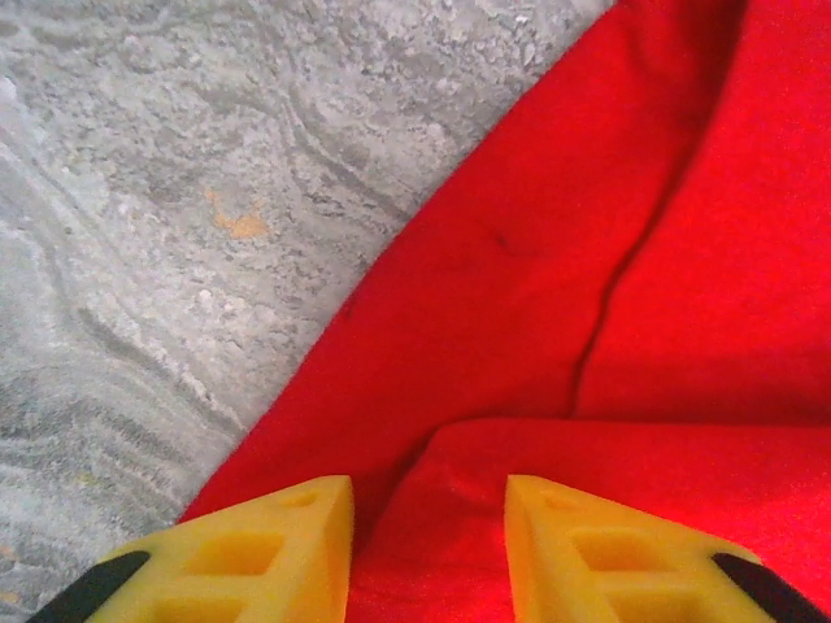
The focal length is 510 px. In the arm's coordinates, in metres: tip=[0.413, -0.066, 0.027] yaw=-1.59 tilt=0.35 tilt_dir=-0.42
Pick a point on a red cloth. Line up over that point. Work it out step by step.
Red cloth: pixel (599, 317)
Where the gripper would land: (429, 504)
Error right in the image ≈ 0.030 m
Error up in the image ≈ 0.034 m
Image right, in the arm's axes = (cos(yaw), sin(yaw)) = (cos(-1.59), sin(-1.59)) = (-0.019, -1.000)
Image up, in the arm's axes = (-sin(yaw), cos(yaw)) = (1.000, -0.019)
Move = error right · image right + error up · image up = 0.030 · (-0.019, -1.000) + 0.034 · (1.000, -0.019) = (0.033, -0.031) m
New position = tip + move = (0.413, -0.066) + (0.033, -0.031) = (0.446, -0.097) m
Distance to move = √(0.033² + (-0.031)²) = 0.045 m
Lined up before moving (within 0.02 m)? 0.045 ≥ 0.02, so no
